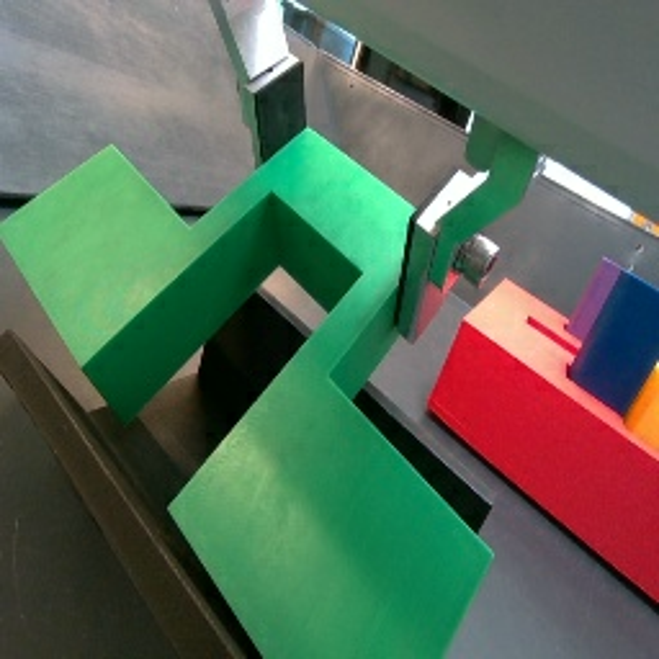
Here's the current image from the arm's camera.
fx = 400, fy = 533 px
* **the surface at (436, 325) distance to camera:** 40.8cm.
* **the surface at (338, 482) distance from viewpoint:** 9.8cm.
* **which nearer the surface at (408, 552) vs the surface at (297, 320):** The surface at (408, 552).
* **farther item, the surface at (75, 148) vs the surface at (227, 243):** The surface at (75, 148).
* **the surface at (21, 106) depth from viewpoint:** 23.9cm.
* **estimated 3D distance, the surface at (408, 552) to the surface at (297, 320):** 8.1cm.
